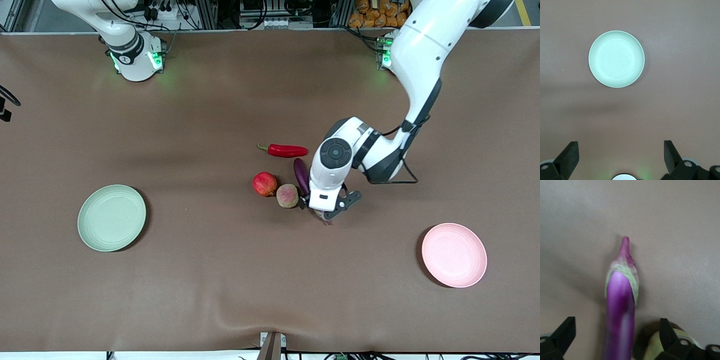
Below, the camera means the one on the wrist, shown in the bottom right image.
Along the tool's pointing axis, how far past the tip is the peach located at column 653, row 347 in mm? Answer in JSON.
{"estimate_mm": 6}
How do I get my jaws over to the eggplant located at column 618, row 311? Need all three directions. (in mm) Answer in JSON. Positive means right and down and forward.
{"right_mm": 1, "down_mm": -20, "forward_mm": -6}
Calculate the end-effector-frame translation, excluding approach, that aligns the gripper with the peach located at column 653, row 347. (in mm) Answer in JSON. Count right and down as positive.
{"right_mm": 42, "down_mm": 29}
